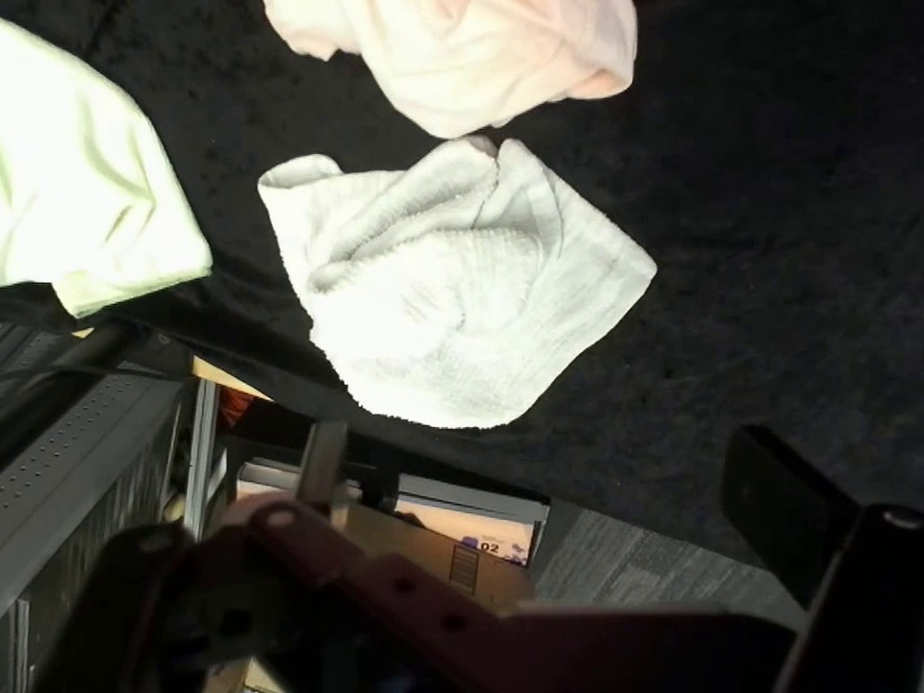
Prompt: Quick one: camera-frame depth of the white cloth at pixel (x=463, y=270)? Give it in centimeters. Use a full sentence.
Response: Relative to the camera, the white cloth at pixel (x=463, y=270) sits at a depth of 37.9 cm.

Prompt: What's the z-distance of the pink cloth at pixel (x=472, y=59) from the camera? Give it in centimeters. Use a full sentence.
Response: The camera sees the pink cloth at pixel (x=472, y=59) at a depth of 33.0 cm.

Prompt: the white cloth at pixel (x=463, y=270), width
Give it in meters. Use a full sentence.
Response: The width of the white cloth at pixel (x=463, y=270) is 0.172 m.

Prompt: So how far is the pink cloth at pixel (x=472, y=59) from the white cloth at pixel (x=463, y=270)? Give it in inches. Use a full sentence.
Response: The distance from the pink cloth at pixel (x=472, y=59) to the white cloth at pixel (x=463, y=270) is 4.2 in.

